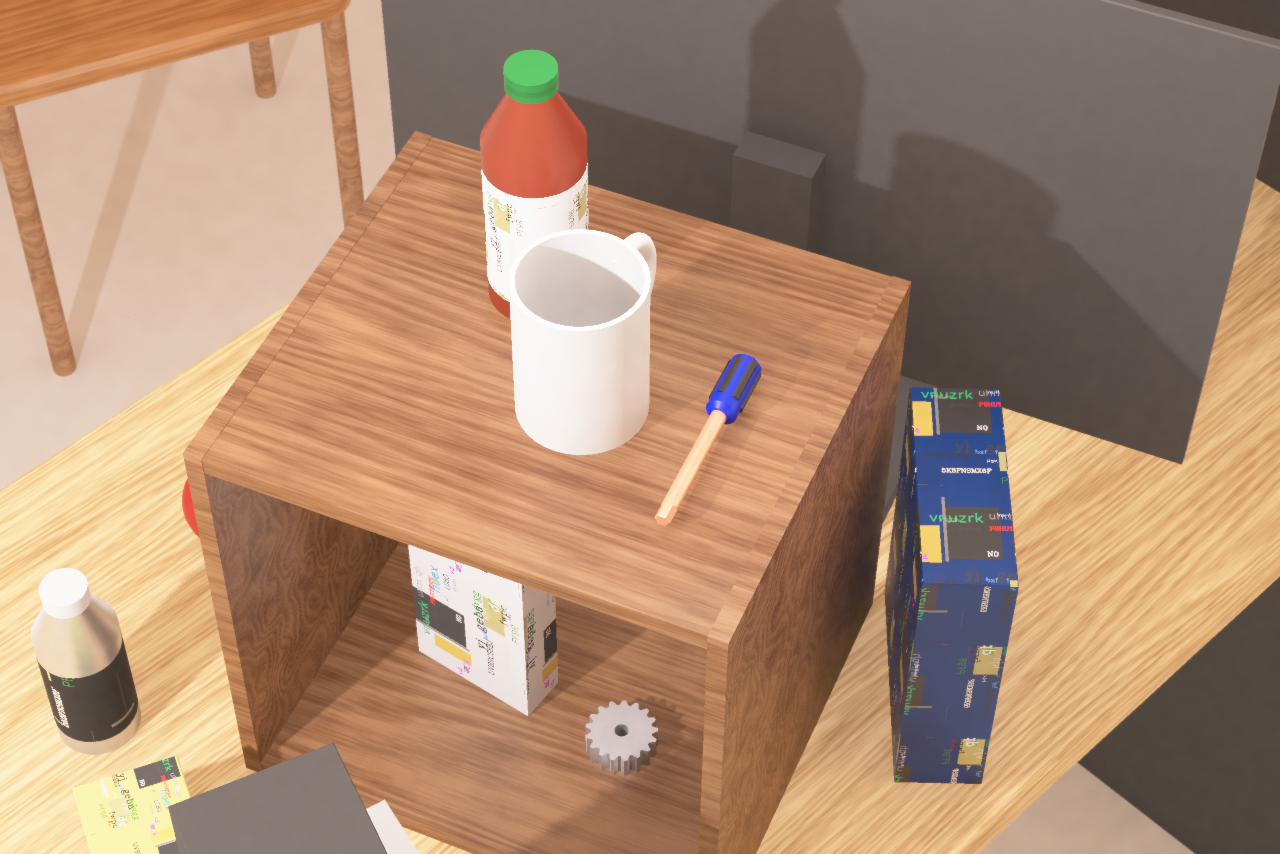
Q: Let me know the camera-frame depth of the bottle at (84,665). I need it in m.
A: 1.62 meters.
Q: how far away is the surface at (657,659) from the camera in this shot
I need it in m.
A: 1.74 meters.
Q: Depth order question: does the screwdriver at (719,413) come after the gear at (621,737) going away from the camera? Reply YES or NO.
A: NO.
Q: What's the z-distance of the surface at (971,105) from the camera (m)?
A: 1.59 meters.
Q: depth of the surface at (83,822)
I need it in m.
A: 1.57 meters.
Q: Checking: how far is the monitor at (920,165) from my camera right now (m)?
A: 1.65 meters.
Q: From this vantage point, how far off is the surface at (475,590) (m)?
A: 1.64 meters.
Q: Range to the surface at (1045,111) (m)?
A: 1.57 meters.
